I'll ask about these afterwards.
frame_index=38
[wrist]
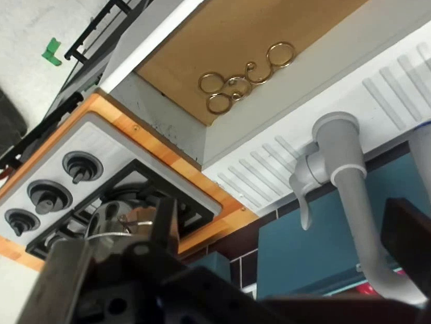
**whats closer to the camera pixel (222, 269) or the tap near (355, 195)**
The tap near (355, 195).

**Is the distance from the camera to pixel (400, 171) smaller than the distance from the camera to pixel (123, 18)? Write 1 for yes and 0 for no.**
1

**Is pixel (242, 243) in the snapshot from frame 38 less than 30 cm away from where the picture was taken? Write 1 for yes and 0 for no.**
0

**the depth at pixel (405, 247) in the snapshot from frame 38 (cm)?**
14.3 cm.

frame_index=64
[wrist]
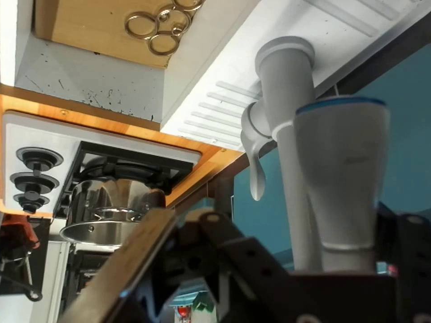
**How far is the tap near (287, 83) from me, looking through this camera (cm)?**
25.5 cm.

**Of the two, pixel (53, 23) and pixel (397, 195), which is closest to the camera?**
Pixel (397, 195).

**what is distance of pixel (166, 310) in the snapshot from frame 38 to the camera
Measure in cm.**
9.5 cm.

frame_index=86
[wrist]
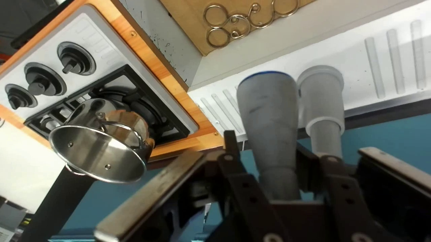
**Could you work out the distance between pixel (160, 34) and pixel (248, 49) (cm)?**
12.3 cm.

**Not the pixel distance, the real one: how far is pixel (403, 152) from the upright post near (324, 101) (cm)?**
8.5 cm.

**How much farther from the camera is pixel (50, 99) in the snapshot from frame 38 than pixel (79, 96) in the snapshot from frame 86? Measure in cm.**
76.4 cm.

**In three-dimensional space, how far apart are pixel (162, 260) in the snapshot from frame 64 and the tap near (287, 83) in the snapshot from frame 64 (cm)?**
18.9 cm.

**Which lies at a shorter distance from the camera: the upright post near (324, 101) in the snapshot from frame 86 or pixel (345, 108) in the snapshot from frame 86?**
The upright post near (324, 101) in the snapshot from frame 86.

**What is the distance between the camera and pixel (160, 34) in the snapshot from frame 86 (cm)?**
33.7 cm.

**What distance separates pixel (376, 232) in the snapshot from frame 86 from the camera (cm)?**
7.3 cm.

